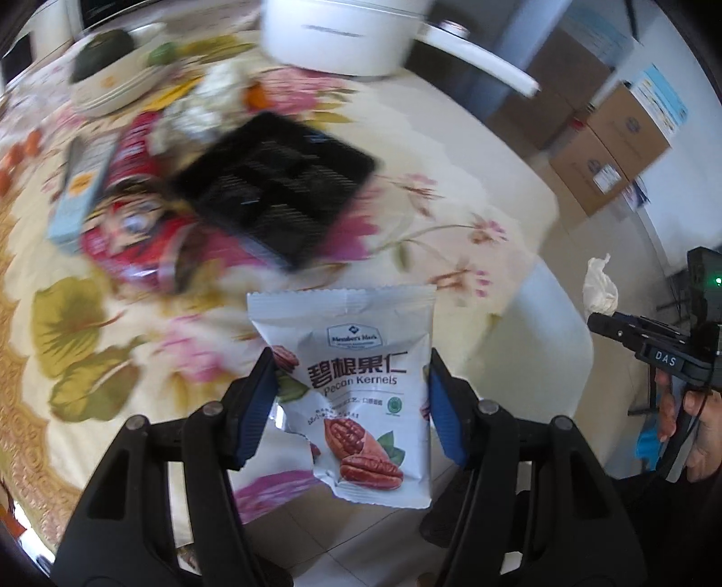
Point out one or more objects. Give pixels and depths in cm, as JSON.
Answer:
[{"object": "pecan packet", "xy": [357, 393], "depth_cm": 9.9}]

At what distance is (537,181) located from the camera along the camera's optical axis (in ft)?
1.005

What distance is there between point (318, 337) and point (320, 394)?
2.3 centimetres

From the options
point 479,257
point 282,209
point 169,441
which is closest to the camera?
point 169,441

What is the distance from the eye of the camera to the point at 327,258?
0.191 meters

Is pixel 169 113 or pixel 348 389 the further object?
pixel 169 113

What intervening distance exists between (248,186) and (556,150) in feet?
4.381

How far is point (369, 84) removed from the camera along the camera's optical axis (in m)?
0.301

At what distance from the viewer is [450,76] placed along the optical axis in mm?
413

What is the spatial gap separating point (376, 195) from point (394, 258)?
0.060 m

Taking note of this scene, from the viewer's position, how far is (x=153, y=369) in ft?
0.462

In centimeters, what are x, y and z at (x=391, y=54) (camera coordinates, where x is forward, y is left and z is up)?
(26.8, -5.5, 30.0)

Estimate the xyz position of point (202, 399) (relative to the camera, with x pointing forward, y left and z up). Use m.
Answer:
(0.143, 0.090, -0.071)

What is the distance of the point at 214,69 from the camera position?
15.2cm

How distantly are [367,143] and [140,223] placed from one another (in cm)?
21.2

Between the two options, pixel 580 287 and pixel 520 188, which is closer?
pixel 520 188

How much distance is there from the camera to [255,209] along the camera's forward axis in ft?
0.584

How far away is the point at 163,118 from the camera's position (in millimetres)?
148
